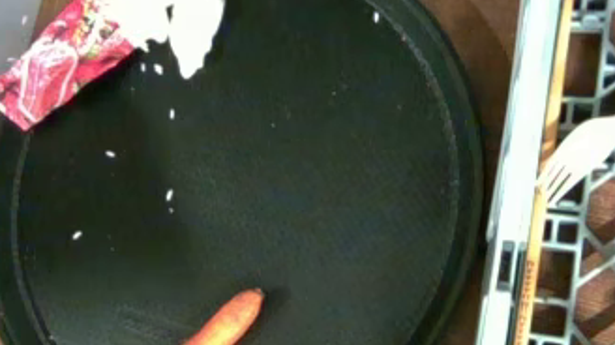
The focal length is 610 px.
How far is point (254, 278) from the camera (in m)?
0.399
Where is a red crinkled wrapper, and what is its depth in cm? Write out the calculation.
Position in the image: (81, 47)
Edge pixels: (43, 30), (91, 80)
Span in pixels = √((91 − 43)² + (80 − 30)²) = 69 px
Actual span ≈ 5.1 cm
Distance = focal length × actual span ÷ span in pixels = 610 × 5.1 ÷ 69 = 45.1 cm
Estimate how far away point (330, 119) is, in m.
0.398
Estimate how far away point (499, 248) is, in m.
0.262
